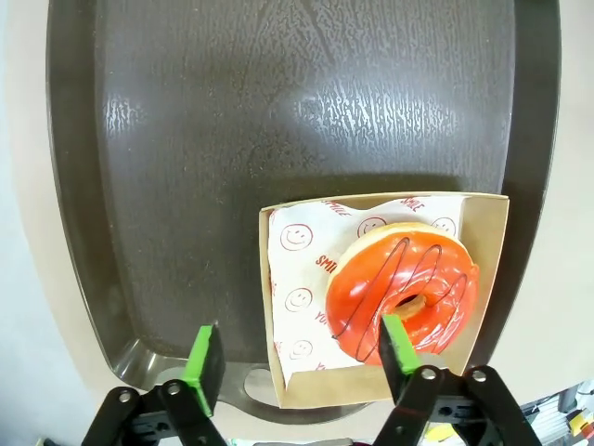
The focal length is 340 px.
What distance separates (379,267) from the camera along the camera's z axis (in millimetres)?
168

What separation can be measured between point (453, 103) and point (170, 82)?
0.520 ft

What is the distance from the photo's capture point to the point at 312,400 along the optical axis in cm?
21.2

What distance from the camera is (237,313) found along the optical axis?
0.715ft

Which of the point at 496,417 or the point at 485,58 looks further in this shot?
the point at 485,58

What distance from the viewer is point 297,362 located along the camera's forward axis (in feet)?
0.702

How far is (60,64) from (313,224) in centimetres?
16.6

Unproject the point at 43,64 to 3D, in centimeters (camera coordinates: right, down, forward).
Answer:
(-16.2, -10.4, 15.2)

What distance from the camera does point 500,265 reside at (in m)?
0.200

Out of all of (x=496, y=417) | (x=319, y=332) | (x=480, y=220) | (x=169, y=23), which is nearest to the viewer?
(x=496, y=417)

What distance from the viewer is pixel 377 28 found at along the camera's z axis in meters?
0.154

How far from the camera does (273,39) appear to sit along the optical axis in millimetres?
156

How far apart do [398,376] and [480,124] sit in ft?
0.499

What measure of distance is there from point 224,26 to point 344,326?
6.94 inches

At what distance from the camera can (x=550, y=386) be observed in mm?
286

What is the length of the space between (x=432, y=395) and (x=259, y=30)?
0.579 ft

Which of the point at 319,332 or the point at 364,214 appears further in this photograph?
the point at 319,332

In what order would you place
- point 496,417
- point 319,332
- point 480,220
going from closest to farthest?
1. point 496,417
2. point 480,220
3. point 319,332

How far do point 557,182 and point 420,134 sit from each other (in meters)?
0.123

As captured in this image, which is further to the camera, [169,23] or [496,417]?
[169,23]

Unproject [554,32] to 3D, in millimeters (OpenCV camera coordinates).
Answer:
(150, -113, 128)

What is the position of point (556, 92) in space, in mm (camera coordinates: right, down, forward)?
(150, -78, 140)

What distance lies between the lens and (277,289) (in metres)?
0.178
